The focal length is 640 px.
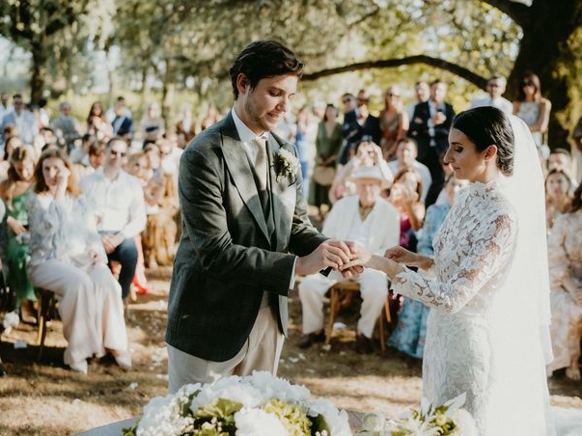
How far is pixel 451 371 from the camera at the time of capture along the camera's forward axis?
2.97 m

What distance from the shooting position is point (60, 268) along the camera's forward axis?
5.74 m

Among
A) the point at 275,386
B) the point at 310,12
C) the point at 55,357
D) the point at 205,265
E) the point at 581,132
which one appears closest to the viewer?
the point at 275,386

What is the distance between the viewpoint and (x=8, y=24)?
20.0 m

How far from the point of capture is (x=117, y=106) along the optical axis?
13008mm

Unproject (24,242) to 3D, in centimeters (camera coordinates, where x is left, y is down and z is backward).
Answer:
(252, 23, -606)

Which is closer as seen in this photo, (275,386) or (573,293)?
(275,386)

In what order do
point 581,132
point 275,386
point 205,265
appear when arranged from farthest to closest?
point 581,132 > point 205,265 > point 275,386

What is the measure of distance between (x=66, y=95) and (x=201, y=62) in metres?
9.68

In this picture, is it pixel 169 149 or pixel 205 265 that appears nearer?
pixel 205 265

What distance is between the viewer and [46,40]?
2081 centimetres

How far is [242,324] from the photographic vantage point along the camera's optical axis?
8.81ft

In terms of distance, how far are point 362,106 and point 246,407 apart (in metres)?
9.32

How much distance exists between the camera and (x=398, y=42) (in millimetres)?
20401

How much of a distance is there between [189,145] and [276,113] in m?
0.38

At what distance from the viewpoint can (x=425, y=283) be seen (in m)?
2.77

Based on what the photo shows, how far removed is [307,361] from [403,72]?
18802mm

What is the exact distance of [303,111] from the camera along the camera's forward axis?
14178mm

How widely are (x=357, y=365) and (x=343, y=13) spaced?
10915 mm

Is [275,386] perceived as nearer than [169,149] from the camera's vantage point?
Yes

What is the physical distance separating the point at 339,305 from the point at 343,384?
1471mm

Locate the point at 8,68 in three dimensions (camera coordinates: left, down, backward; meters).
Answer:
(11.69, -6.16, -26.51)

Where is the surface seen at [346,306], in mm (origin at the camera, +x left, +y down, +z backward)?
(-672, 1061, -7664)
